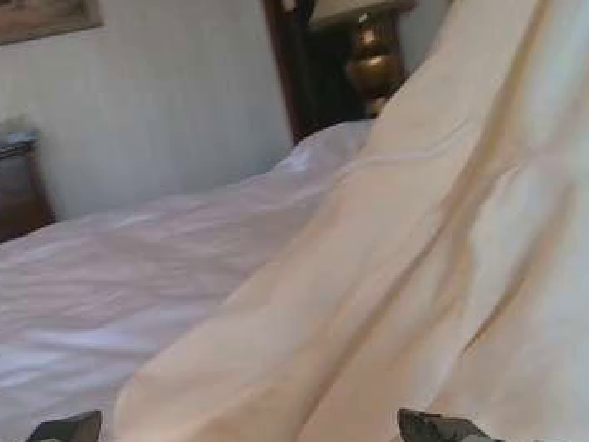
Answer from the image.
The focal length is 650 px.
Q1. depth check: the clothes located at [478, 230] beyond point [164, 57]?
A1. no

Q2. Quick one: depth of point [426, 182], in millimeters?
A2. approximately 294 millimeters

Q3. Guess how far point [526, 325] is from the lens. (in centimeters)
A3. approximately 25.7 centimeters

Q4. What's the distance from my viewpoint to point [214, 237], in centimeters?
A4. approximately 105.9 centimeters

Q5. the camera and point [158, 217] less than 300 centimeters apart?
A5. yes

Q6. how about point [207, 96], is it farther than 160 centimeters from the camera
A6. yes

